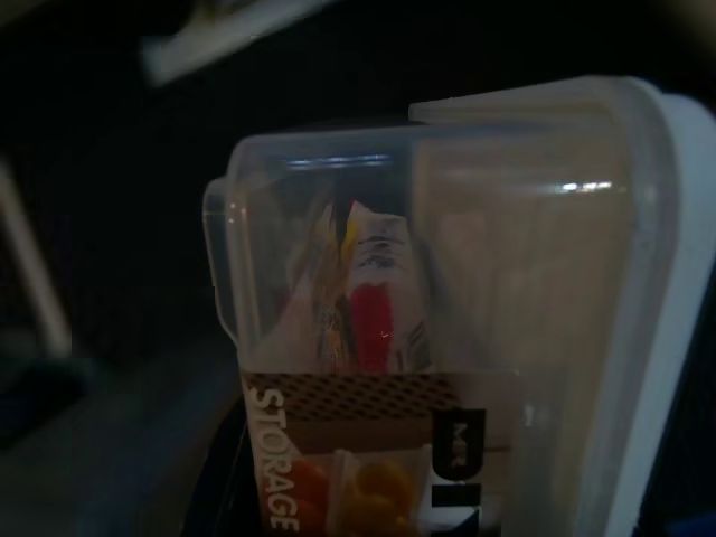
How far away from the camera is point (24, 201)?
0.731 metres

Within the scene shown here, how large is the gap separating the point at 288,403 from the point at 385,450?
0.063 ft

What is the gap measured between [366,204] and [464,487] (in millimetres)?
59

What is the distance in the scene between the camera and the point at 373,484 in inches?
3.07

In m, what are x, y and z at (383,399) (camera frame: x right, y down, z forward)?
(0.005, 0.025, 0.081)

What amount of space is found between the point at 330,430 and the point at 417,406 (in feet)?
0.053

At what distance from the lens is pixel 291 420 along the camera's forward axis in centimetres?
7.6

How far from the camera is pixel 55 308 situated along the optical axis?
71.7 cm

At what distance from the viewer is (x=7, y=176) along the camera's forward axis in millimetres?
738

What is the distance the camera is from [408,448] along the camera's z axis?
0.079 metres

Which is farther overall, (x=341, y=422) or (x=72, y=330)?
(x=72, y=330)

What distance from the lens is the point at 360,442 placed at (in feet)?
0.258

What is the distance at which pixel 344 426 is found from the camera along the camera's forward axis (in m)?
0.079

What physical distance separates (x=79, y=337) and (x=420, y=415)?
0.776 meters

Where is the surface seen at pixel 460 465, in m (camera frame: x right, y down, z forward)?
(0.018, 0.035, 0.078)

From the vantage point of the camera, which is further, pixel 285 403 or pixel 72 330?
pixel 72 330

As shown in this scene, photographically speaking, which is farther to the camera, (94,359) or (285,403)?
(94,359)

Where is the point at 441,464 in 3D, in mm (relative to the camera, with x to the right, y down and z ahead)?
(15, 35, 78)

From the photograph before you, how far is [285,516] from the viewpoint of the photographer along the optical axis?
0.074 meters
